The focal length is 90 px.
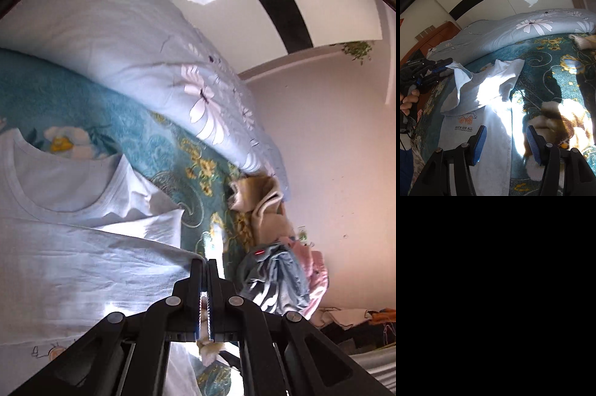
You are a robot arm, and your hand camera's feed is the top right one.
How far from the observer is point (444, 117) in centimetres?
35.5

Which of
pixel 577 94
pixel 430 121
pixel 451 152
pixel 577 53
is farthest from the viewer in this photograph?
pixel 430 121

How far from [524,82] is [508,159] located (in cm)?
18.3

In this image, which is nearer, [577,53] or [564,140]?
[564,140]

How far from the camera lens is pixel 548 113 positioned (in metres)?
0.153

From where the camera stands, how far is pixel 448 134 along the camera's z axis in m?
0.279

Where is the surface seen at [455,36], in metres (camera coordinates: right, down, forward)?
(-0.573, -0.814, 0.920)

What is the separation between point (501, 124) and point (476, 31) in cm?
113.4

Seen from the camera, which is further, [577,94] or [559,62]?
[559,62]

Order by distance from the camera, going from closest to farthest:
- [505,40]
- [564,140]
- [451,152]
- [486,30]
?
[451,152], [564,140], [505,40], [486,30]

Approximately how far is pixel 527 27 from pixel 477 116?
423 millimetres

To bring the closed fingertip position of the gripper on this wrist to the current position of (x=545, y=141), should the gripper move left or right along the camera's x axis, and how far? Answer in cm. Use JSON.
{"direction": "right", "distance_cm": 3.4}

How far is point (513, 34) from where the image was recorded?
1.159 feet

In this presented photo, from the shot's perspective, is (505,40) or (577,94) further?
(505,40)

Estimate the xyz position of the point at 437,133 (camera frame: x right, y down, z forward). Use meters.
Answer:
(-0.289, 0.158, 0.346)

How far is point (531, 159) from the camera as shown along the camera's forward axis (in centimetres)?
12.5

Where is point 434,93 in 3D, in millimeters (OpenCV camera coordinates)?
(-608, -56, 733)

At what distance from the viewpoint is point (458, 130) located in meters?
0.260

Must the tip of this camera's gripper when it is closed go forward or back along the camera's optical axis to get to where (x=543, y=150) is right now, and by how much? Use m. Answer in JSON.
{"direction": "back", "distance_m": 0.062}

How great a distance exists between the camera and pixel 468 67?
534 mm

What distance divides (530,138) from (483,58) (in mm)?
483

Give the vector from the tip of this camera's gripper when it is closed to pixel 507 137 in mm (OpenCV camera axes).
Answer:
(6, 34, 47)

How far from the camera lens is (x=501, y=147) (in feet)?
0.550

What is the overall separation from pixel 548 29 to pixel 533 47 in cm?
12.6

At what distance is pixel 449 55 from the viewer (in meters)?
0.721

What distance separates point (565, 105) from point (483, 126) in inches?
5.95

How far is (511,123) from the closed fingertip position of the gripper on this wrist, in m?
0.062
